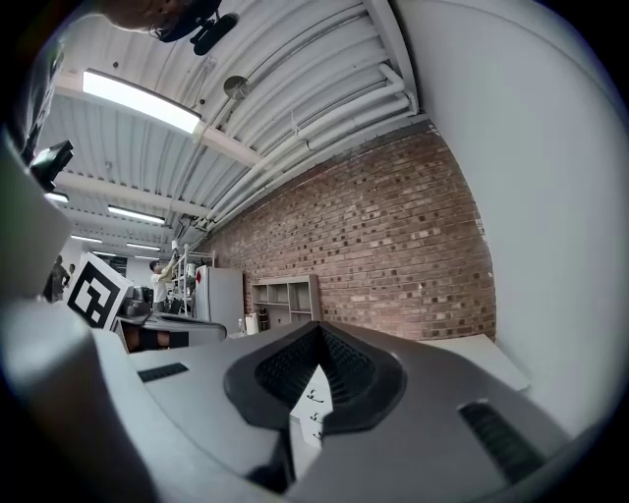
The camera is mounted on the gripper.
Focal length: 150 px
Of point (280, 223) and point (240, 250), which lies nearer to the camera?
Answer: point (280, 223)
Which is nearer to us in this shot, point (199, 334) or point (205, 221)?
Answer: point (199, 334)
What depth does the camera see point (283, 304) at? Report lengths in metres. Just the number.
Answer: 1.36
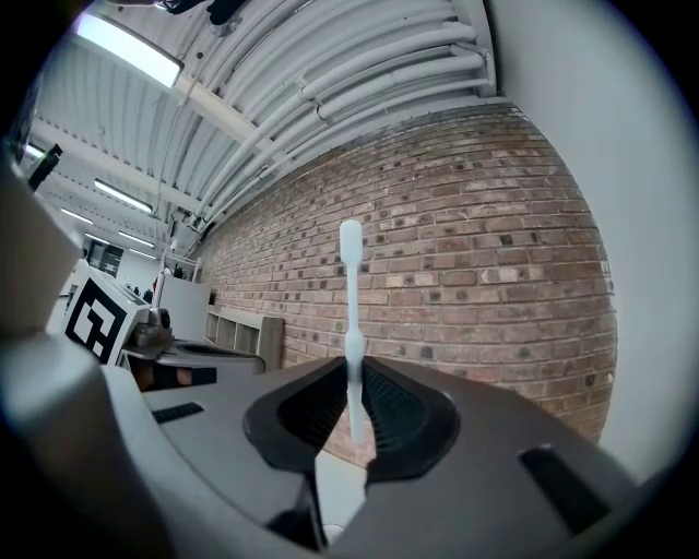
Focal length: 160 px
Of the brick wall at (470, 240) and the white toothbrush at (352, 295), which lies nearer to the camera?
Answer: white toothbrush
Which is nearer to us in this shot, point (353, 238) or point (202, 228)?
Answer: point (353, 238)
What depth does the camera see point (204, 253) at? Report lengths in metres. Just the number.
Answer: 2.25
